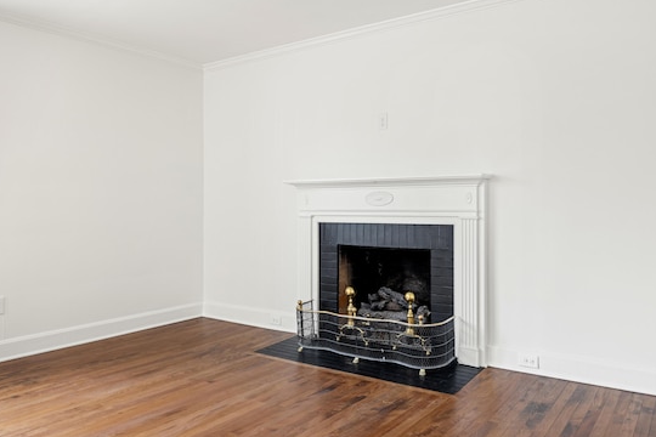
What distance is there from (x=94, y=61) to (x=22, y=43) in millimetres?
554

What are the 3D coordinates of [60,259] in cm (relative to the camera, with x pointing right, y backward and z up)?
(-208, -426, -31)

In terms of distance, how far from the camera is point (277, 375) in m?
3.53

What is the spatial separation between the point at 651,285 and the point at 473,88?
65.4 inches

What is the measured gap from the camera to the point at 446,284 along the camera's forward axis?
12.4ft

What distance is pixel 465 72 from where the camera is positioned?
3700 mm

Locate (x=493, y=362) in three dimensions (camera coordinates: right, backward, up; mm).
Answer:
(1108, -3604, -960)

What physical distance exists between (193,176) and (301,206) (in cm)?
139

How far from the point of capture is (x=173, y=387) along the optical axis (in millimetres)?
3325

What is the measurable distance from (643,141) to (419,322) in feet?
5.94

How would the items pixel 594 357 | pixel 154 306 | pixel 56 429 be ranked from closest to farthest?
pixel 56 429
pixel 594 357
pixel 154 306

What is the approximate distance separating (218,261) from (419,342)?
2.31m

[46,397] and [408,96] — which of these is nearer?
[46,397]

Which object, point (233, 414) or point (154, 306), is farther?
point (154, 306)

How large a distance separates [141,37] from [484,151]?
290 centimetres

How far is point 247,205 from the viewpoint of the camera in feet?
16.4

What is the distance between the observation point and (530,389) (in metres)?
3.18

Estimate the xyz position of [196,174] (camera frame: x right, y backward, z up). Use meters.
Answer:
(-1.28, -5.28, 0.43)

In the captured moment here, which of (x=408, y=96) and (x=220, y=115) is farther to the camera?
(x=220, y=115)

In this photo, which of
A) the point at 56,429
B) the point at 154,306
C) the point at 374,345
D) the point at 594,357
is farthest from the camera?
the point at 154,306

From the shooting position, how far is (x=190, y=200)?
5.23 metres

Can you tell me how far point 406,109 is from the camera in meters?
3.98

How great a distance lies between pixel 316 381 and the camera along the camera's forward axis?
11.2 ft
